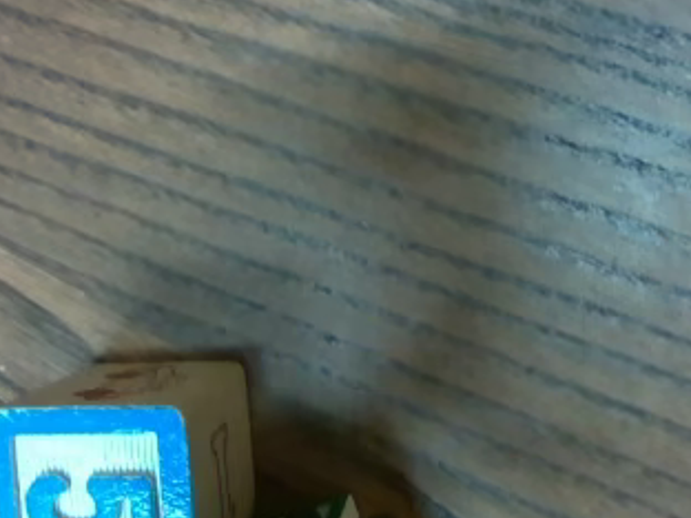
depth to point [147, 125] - 13 centimeters
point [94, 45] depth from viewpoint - 13 centimeters
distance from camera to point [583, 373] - 12 centimeters
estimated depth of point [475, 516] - 12 centimeters
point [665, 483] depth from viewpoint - 12 centimeters
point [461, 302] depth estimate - 12 centimeters
